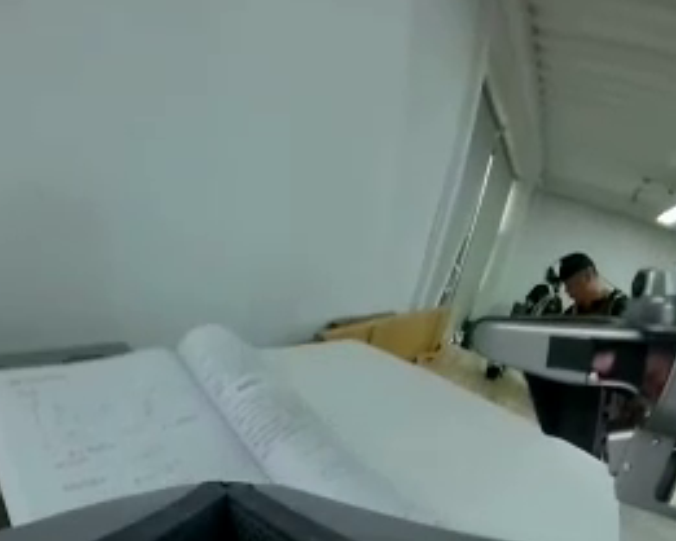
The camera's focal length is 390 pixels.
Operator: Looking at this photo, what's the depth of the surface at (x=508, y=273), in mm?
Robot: About 5285 millimeters
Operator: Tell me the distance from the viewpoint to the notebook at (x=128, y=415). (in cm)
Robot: About 24.4 centimeters
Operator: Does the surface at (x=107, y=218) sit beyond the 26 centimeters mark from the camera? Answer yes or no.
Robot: Yes
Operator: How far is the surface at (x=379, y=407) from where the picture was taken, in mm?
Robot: About 593 millimeters
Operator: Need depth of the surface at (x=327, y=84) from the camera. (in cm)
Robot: About 88.1 centimeters
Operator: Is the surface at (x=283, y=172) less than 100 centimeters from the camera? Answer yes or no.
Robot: Yes
